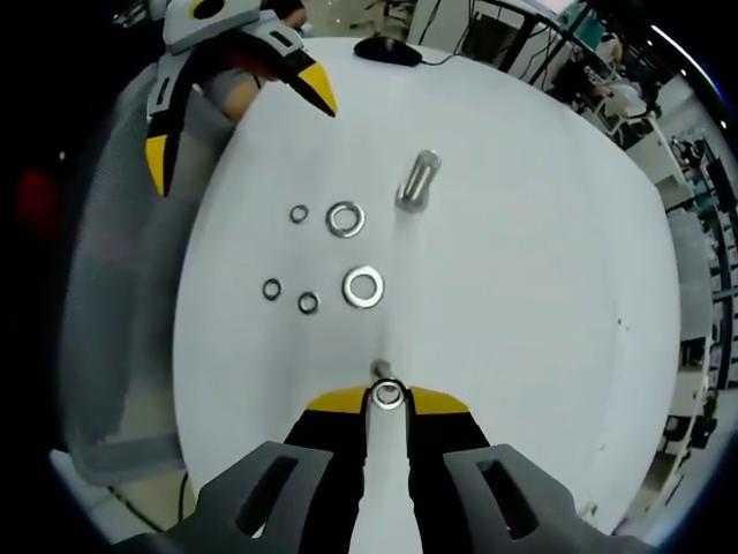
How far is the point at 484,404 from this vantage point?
201 mm

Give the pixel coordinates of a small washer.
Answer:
[390, 397]

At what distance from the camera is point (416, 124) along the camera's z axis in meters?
0.25

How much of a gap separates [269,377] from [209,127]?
295 millimetres

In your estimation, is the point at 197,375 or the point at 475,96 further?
the point at 475,96

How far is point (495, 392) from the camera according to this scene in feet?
0.67

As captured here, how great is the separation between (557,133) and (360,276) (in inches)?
17.24

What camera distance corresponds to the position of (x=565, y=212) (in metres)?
0.25

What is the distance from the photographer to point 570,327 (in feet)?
0.74

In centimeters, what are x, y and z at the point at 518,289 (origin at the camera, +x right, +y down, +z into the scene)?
(14.5, 0.7, 22.5)

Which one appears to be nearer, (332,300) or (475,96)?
(332,300)

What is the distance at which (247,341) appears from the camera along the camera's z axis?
0.629 feet

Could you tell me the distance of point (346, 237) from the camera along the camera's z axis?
0.706 feet

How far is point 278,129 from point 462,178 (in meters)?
0.22

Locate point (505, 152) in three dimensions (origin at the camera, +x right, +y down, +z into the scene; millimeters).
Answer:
(168, -170, 258)

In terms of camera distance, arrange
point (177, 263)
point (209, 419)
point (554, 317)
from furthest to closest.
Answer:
1. point (554, 317)
2. point (177, 263)
3. point (209, 419)

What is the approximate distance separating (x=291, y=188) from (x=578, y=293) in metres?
0.36

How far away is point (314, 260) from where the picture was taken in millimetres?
210
